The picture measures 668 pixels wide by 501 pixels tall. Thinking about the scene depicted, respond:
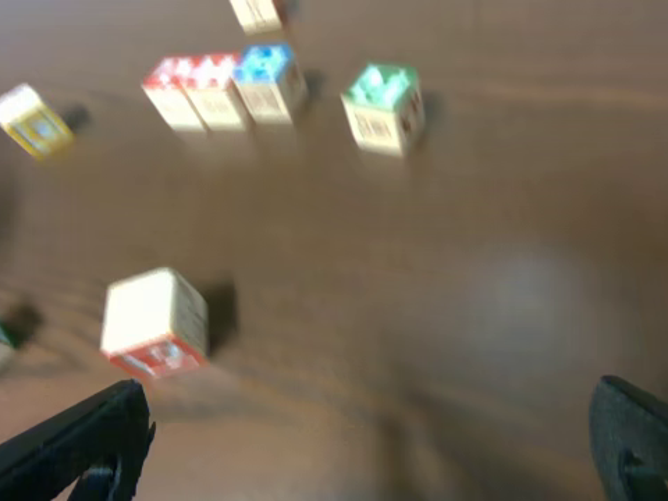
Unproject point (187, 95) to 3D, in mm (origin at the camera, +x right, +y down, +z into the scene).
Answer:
(-87, -93, 275)

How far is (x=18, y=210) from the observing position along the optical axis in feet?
0.964

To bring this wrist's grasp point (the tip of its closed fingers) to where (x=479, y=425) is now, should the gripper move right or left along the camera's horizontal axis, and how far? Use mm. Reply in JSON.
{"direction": "right", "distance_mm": 45}

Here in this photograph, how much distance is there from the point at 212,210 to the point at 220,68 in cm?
8.8

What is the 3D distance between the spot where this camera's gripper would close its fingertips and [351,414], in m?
0.077

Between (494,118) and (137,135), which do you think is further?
(137,135)

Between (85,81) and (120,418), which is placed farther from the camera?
(85,81)

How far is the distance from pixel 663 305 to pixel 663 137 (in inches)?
3.55

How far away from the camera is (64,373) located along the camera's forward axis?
21.2 centimetres

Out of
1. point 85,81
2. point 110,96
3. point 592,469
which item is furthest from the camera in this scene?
point 85,81

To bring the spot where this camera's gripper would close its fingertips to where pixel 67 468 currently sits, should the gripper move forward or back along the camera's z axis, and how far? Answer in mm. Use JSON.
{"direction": "back", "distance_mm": 20}

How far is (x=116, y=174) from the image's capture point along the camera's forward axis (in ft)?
0.948

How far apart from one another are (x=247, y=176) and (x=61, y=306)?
0.116 metres

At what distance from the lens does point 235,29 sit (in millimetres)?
362

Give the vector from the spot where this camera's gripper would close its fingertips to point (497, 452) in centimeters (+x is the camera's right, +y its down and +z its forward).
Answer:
(4.9, 3.3, 5.2)

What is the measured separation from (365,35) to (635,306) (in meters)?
0.244

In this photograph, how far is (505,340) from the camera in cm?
16.7

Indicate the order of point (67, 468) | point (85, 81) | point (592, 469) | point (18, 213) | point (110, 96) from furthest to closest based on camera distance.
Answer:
point (85, 81)
point (110, 96)
point (18, 213)
point (592, 469)
point (67, 468)

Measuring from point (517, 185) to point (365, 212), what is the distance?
7.2 centimetres

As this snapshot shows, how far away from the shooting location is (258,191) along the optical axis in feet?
0.815

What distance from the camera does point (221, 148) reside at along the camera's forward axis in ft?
0.913

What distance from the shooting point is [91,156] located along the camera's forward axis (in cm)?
30.8

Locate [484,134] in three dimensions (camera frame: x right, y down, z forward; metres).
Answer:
(0.079, -0.060, 0.229)

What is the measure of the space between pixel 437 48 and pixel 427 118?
0.220ft

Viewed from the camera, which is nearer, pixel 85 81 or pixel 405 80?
pixel 405 80

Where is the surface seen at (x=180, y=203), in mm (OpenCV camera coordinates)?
(-86, -26, 258)

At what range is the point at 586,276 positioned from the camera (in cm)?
17.3
